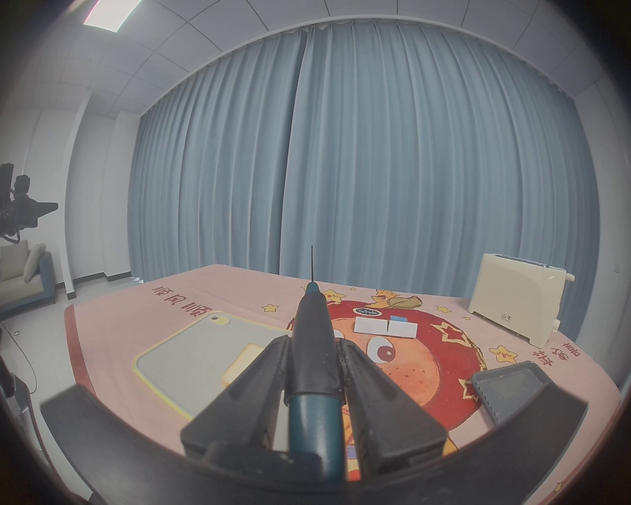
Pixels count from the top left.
### distance the spot at pixel (165, 284) and the spot at pixel (170, 216)
Give it in millimetres. Leave out the unit.
1614

### distance the spot at pixel (186, 174) and the spot at pixel (276, 111)
Give it in millimetres. Leave out the unit.
1063

### distance the spot at pixel (290, 200) and the spot at pixel (295, 101)
Give it in millimetres. Leave out the unit.
714

